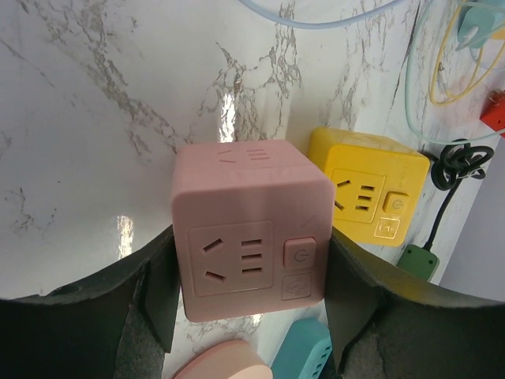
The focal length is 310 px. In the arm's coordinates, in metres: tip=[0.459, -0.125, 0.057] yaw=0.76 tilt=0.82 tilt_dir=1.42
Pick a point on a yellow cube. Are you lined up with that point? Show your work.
Yellow cube: pixel (371, 185)
Going straight down, the gripper lands at: (253, 229)
Gap right in the picture ≈ 0.073 m
Gap up in the picture ≈ 0.008 m
Picture right, in the arm's axes = (cos(yaw), sin(yaw)) = (cos(0.76), sin(0.76)) = (0.725, 0.689)
Picture up, in the arm's axes = (-sin(yaw), cos(yaw)) = (-0.689, 0.725)
Move = gap right × picture right + gap up × picture up = 0.073 × (0.725, 0.689) + 0.008 × (-0.689, 0.725) = (0.047, 0.056) m
Goal = tip + move = (0.459, -0.125) + (0.047, 0.056) = (0.506, -0.069) m
Distance to move = √(0.047² + 0.056²) = 0.073 m
Lined up (within 0.02 m)? 0.073 ≥ 0.02, so no
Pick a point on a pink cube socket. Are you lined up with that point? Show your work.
Pink cube socket: pixel (248, 238)
Going straight down, the gripper lands at: (253, 229)
Gap right in the picture ≈ -0.024 m
Gap up in the picture ≈ 0.017 m, ignoring height (the point only appears below the landing spot because of the viewpoint)
Picture right, in the arm's axes = (cos(yaw), sin(yaw)) = (cos(0.76), sin(0.76)) = (0.725, 0.689)
Picture up, in the arm's axes = (-sin(yaw), cos(yaw)) = (-0.689, 0.725)
Move = gap right × picture right + gap up × picture up = -0.024 × (0.725, 0.689) + 0.017 × (-0.689, 0.725) = (-0.029, -0.004) m
Goal = tip + move = (0.459, -0.125) + (-0.029, -0.004) = (0.430, -0.129) m
Distance to move = √((-0.029)² + (-0.004)²) = 0.029 m
Lined up (within 0.02 m)? 0.029 ≥ 0.02, so no
